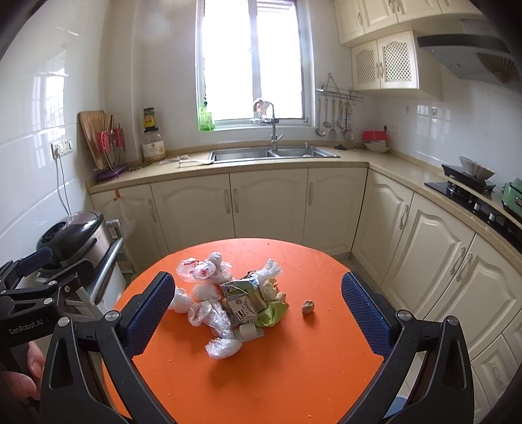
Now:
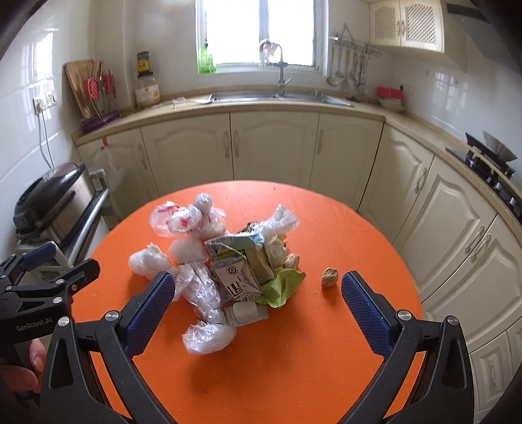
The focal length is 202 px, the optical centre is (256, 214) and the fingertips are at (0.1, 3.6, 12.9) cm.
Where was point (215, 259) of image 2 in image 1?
[227, 295]
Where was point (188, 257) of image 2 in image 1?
[206, 296]
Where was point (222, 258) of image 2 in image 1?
[232, 294]
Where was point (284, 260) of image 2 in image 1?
[274, 297]
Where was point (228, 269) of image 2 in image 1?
[236, 301]
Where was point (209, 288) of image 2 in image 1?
[222, 316]
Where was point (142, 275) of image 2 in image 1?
[171, 309]
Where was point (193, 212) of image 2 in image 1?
[210, 265]
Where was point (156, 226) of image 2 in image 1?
[181, 274]
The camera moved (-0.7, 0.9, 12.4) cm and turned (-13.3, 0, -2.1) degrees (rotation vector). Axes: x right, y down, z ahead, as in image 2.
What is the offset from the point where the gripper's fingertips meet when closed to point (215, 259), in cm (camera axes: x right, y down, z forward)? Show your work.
In image 1: (227, 295)
Lens distortion: too large to triangulate
Depth by eye ~ 20.1 cm
Right of the camera ~ -4.2 cm
Down from the camera ~ 4.6 cm
Offset = (right, down, depth) - fingertips = (-4.2, 4.6, 20.1) - (0.1, 3.6, 12.9) = (-4.3, 1.0, 7.2) cm
Between the fingers? no
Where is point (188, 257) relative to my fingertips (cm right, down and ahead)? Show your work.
In image 1: (206, 296)
Lens distortion: small
Without the rotation = (206, 296) rotated by (13.3, 0, 2.1) degrees = (207, 244)
Parallax in x = 207 - 188 = 19 px
Pixels from centre = 207 - 256 = -49 px
Depth = (focal length * move right - pixels from centre * move ahead) / parallax = (202 * (-0.7) - (-49) * 12.4) / 19 = (-141.4 - (-607.6)) / 19 = 466.2 / 19 = 24.5 cm
Right of the camera ~ -8.8 cm
Down from the camera ~ 5.6 cm
Offset = (right, down, depth) - fingertips = (-8.8, 5.6, 24.5) - (0.1, 3.6, 12.9) = (-8.9, 2.0, 11.6) cm
Between the fingers? no
